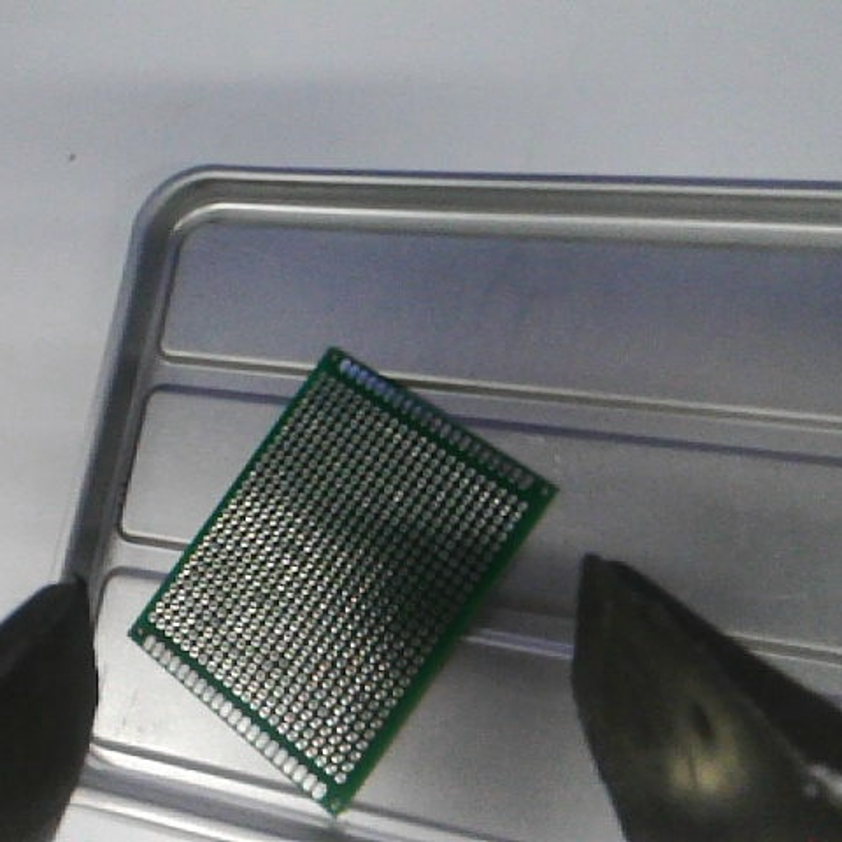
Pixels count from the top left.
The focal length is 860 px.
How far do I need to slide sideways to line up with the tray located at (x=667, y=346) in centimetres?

7.4 cm to the right

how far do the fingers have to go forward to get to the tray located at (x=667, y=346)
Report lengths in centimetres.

8.1 cm

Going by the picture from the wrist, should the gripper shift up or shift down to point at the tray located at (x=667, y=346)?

up

